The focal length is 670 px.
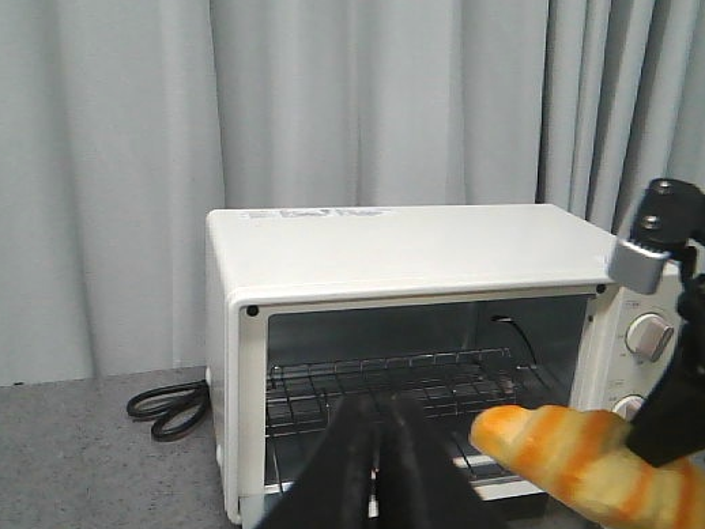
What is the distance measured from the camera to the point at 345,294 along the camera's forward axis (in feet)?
1.445

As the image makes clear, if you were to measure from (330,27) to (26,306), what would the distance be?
0.409 m

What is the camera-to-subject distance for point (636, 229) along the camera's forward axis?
30.7 centimetres

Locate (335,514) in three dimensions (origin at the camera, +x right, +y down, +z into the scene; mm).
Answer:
(-2, 28, 76)

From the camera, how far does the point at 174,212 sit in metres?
0.677

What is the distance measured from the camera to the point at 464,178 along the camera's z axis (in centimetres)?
77.1

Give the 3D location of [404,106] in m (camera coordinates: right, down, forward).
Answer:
(0.057, -0.171, 0.720)

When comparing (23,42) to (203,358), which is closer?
(23,42)

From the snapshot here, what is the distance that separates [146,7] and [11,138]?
0.169 metres

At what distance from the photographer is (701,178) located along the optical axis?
0.887m

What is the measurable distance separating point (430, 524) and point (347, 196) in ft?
2.285

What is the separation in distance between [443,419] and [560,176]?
367 mm

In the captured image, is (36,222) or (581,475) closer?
(581,475)

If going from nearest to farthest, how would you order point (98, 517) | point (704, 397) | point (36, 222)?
point (704, 397) < point (98, 517) < point (36, 222)

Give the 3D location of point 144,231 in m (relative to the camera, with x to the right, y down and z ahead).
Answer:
(-0.209, -0.033, 0.690)

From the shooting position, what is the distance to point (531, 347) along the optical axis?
2.006 feet

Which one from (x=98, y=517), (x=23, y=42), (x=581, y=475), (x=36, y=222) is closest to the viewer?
(x=581, y=475)

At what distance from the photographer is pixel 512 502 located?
0.547 m

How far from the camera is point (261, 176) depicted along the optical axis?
0.728 metres

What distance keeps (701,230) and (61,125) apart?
0.563m

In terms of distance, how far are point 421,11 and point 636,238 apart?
454mm

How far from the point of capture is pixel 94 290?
69.8cm
